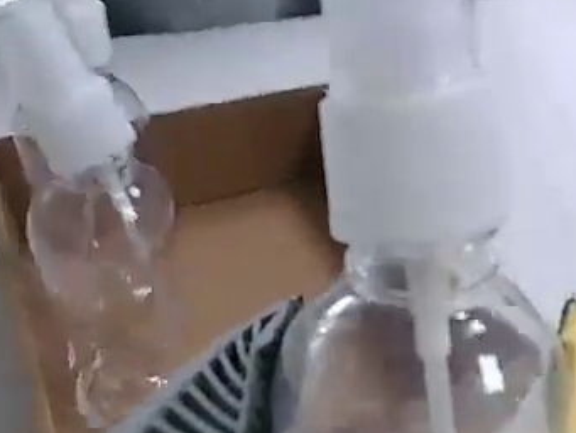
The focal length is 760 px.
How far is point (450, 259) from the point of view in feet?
0.31

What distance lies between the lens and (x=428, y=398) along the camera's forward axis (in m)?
0.10

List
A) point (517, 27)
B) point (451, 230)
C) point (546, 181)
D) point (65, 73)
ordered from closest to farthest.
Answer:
1. point (451, 230)
2. point (65, 73)
3. point (546, 181)
4. point (517, 27)

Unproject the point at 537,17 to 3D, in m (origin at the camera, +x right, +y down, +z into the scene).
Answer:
(0.167, -0.133, 0.492)

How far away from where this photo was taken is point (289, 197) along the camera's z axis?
356 mm

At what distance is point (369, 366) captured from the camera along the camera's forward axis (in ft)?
0.33

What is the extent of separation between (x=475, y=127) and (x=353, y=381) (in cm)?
3.7

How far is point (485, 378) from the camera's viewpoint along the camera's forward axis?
0.10 metres

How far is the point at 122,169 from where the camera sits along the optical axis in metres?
0.24

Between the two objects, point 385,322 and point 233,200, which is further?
point 233,200

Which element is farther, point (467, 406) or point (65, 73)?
point (65, 73)

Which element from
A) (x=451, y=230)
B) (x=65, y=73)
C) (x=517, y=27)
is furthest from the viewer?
(x=517, y=27)

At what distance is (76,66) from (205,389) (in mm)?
154

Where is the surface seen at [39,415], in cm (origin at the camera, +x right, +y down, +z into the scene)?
(-6.9, 5.6, 22.9)

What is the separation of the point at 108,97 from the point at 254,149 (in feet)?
0.36

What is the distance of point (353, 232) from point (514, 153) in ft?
1.01

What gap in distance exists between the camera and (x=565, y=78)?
0.44m

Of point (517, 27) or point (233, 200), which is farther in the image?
point (517, 27)

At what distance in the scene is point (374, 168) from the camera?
93 mm

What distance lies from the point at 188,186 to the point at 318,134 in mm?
63

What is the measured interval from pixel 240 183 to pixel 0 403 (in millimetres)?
130

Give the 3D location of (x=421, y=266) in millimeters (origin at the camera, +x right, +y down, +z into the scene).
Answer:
(17, 6, 95)

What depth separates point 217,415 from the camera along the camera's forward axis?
0.10 metres
